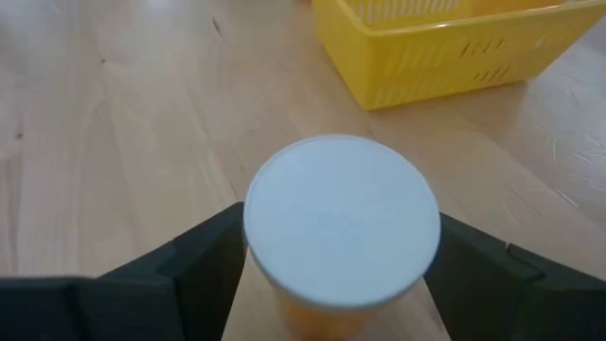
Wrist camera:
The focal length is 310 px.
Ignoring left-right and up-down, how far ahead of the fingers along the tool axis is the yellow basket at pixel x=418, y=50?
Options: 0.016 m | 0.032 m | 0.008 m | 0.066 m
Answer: 0.066 m
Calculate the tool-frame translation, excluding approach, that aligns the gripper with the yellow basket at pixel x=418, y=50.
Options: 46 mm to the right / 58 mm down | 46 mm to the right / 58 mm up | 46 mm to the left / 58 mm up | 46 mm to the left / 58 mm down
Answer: 46 mm to the right / 58 mm up
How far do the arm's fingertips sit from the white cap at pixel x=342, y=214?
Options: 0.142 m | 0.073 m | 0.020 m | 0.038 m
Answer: 0.038 m
